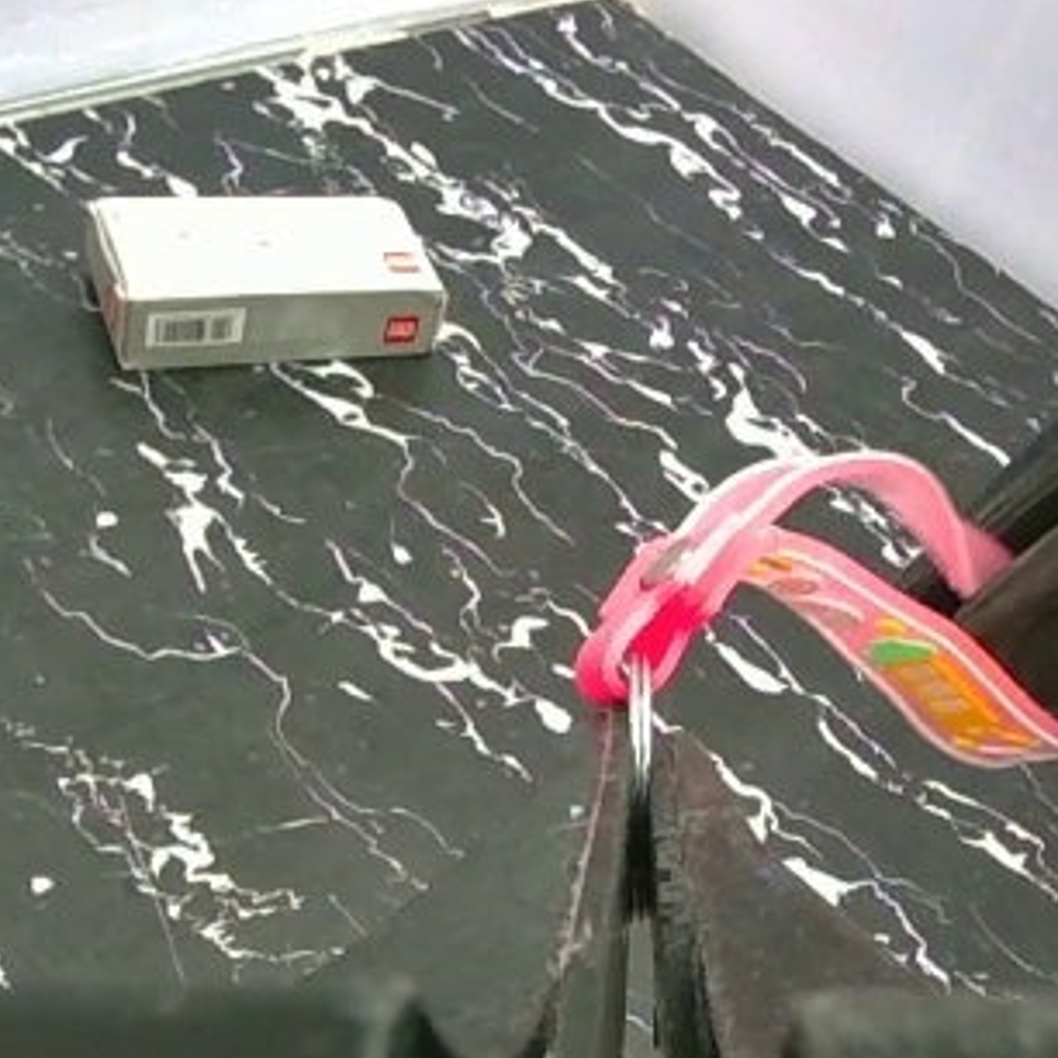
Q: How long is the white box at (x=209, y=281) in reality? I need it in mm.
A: about 117 millimetres
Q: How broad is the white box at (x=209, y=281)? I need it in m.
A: about 0.060 metres
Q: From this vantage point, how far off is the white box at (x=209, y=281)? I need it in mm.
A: about 452 millimetres
